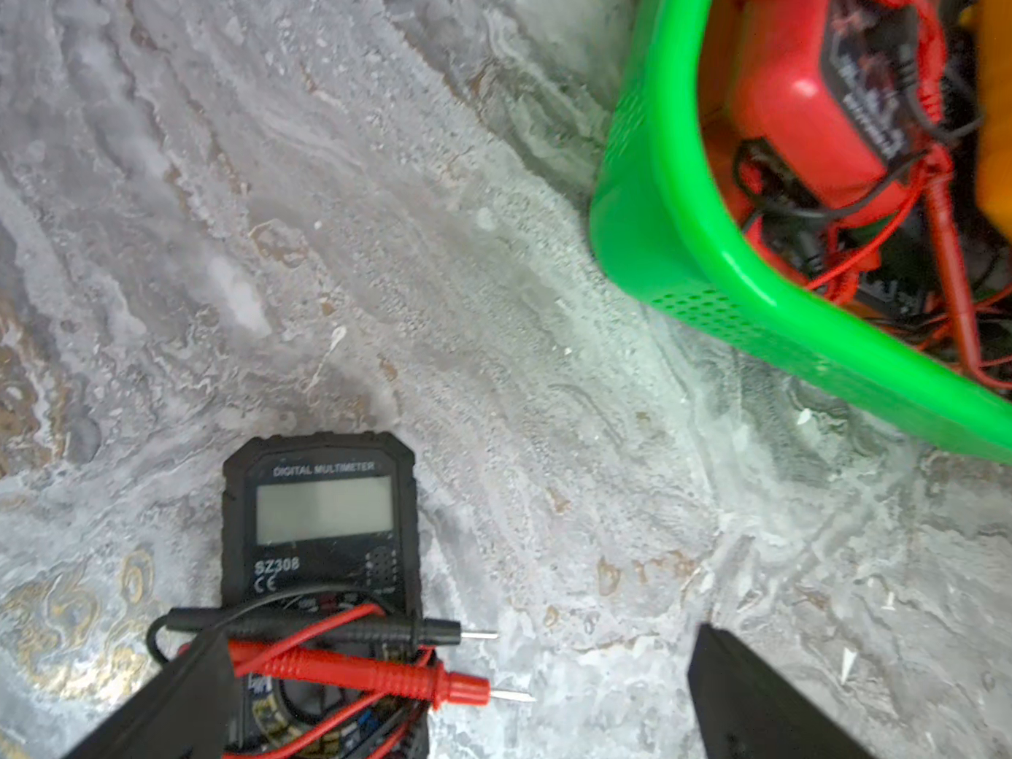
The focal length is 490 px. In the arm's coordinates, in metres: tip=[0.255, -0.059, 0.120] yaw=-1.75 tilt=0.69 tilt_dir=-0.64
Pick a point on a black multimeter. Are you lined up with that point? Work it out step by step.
Black multimeter: at (321, 527)
Spot straight below the gripper: (382, 562)
Offset right in the image ≈ -0.020 m
Offset up in the image ≈ 0.012 m
Image right, in the arm's axes = (cos(yaw), sin(yaw)) = (cos(-1.75), sin(-1.75)) = (-0.178, -0.984)
Image up, in the arm's axes = (-sin(yaw), cos(yaw)) = (0.984, -0.178)
Move = offset right × image right + offset up × image up = -0.020 × (-0.178, -0.984) + 0.012 × (0.984, -0.178) = (0.015, 0.018) m
New position = tip + move = (0.255, -0.059) + (0.015, 0.018) = (0.270, -0.041) m
Length of the move = √(0.015² + 0.018²) = 0.023 m
Lined up (within 0.02 m)? 0.023 ≥ 0.02, so no
